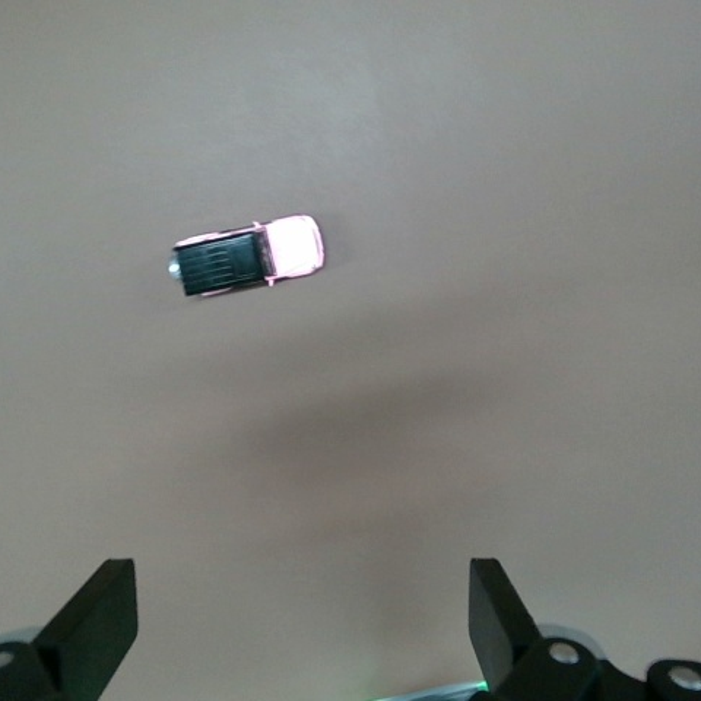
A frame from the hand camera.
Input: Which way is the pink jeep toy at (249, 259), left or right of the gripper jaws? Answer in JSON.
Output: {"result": "left"}
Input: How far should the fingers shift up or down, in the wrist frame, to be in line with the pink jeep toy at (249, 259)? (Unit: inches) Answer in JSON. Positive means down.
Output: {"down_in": -4.6}
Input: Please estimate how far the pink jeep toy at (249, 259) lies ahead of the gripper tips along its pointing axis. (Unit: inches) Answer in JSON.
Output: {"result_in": 12.8}
